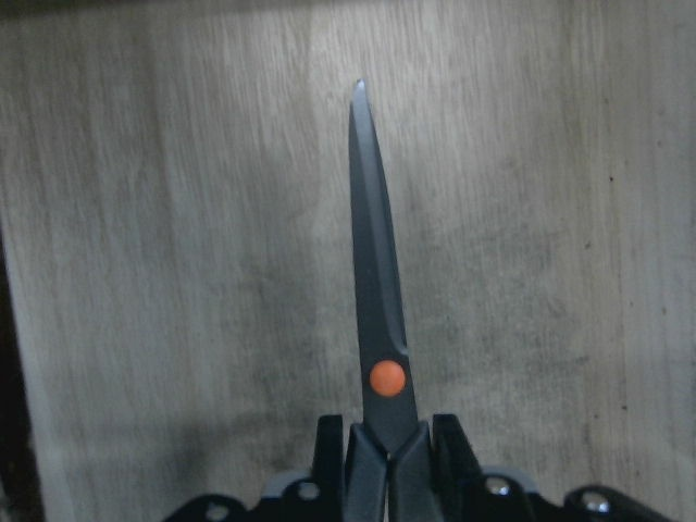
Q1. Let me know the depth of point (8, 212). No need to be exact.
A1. Around 0.17m.

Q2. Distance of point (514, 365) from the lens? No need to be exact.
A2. Its depth is about 0.18m.

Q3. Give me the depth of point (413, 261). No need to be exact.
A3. 0.18m, roughly.

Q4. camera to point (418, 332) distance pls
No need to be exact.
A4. Looks like 0.18m.

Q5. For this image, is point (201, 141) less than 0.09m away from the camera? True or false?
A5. False.

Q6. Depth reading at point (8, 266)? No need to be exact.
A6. The depth is 0.17m.

